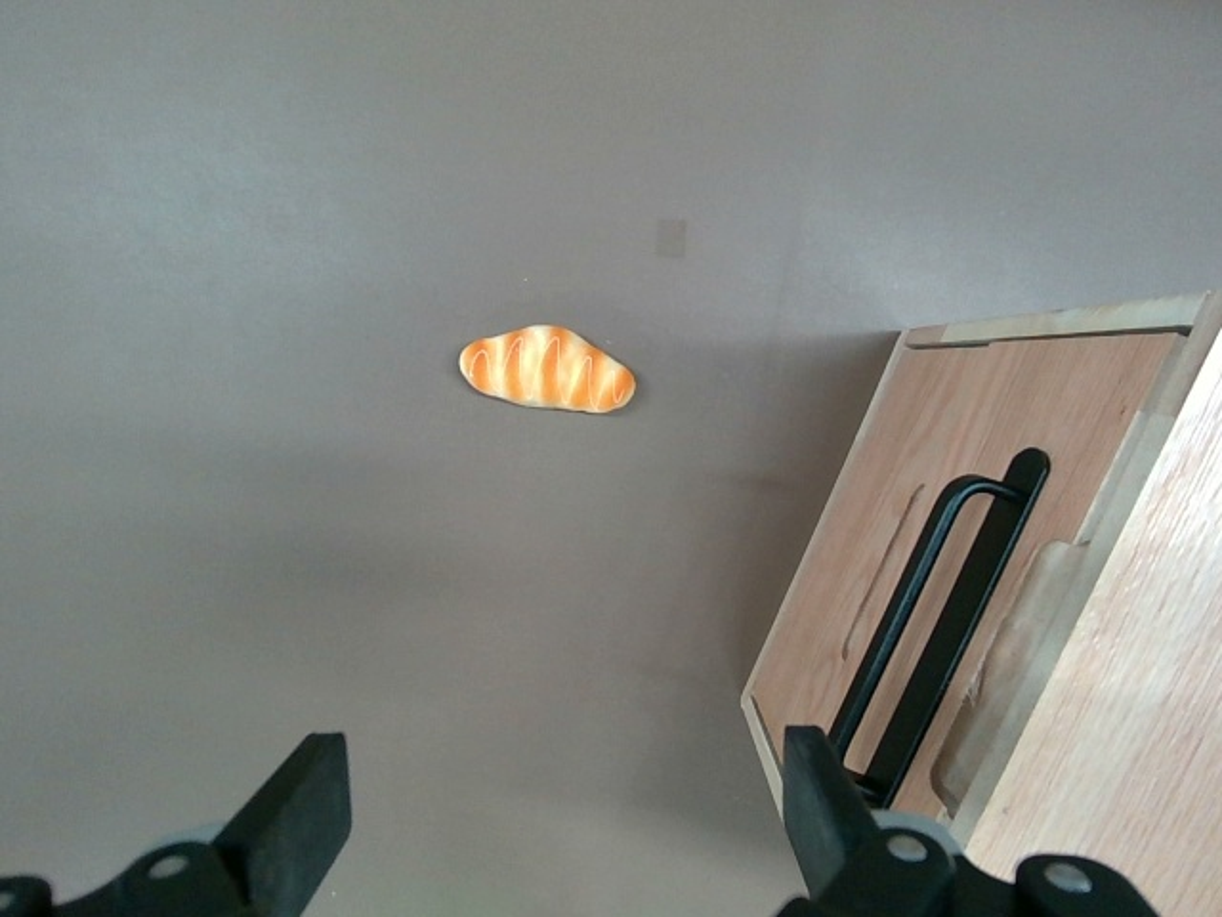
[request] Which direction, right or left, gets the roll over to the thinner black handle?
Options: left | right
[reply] right
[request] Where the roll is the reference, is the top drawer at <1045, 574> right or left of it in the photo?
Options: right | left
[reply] right
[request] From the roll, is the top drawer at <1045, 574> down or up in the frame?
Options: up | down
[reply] down
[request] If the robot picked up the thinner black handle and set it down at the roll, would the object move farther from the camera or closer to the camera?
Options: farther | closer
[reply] farther
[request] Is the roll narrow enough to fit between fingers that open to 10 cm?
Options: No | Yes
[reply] Yes
